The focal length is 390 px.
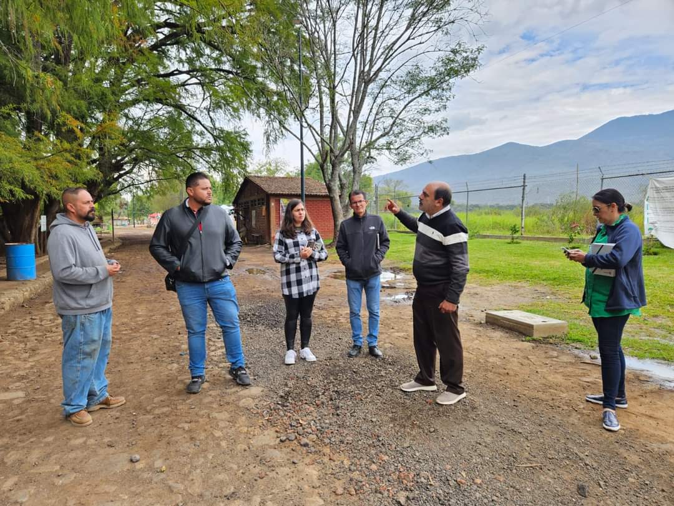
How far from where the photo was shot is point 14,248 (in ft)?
27.2

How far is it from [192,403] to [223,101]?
47.0ft

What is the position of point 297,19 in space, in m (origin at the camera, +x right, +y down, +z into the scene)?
(-1.34, -7.91, 13.32)

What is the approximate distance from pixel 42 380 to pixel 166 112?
1432cm

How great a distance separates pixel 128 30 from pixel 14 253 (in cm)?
769

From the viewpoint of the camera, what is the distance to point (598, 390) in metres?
3.39

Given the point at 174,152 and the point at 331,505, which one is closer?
the point at 331,505

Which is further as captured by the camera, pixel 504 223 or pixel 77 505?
pixel 504 223

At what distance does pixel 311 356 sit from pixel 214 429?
1.42 metres

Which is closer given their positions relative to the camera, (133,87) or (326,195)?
(133,87)

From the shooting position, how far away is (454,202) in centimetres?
2669

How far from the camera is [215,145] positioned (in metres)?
17.4

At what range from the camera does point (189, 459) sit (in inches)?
97.7

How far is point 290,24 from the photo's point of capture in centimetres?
1317

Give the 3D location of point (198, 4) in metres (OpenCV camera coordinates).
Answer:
(-2.03, -3.65, 5.78)

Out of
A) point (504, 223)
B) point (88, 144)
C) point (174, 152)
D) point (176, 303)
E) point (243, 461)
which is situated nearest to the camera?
point (243, 461)

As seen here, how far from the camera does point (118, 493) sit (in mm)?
2166

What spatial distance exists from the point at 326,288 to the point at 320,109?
948cm

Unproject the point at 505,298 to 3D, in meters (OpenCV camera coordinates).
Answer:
(3.09, 0.84, 7.20)

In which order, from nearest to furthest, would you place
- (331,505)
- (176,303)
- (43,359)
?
(331,505), (43,359), (176,303)

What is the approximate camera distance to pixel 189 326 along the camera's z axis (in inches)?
136

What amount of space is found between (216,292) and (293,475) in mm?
1665

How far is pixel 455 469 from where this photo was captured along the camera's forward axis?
2.34m
